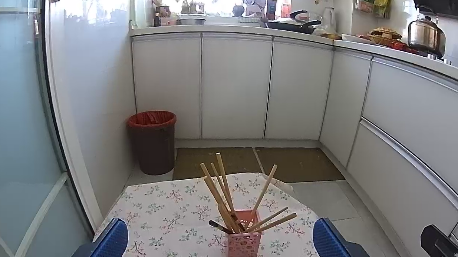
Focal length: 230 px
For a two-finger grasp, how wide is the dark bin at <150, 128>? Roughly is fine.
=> 23 cm.
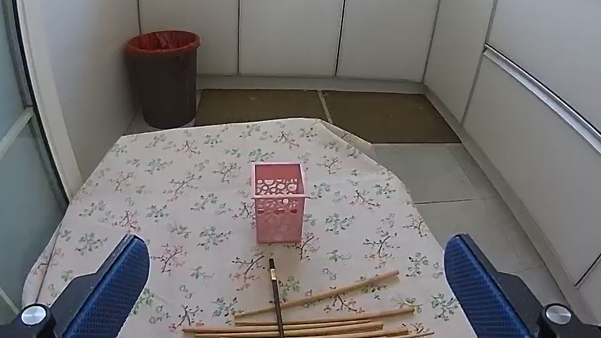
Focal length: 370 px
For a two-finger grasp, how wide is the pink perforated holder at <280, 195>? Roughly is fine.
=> 7 cm.
